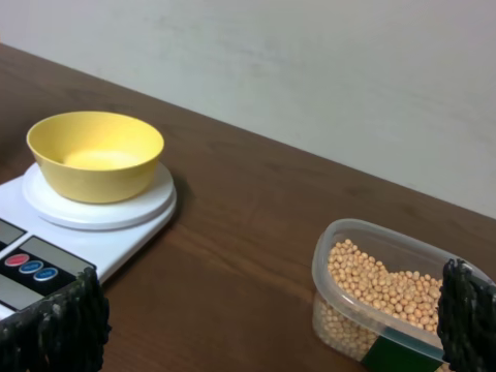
<question>Would a gripper nudging the white scale @ <23, 237> straight to the image's vertical midline push it right or left?</question>
<answer>right</answer>
<question>Stitching this image onto the right end of a panorama, would the pale yellow bowl @ <96, 149> sit nearer the stitch line than the far edge?</question>
<answer>yes</answer>
<question>Starting at the middle of the photo, does the path to the pale yellow bowl @ <96, 149> head towards or away from the left border?</question>
<answer>towards</answer>
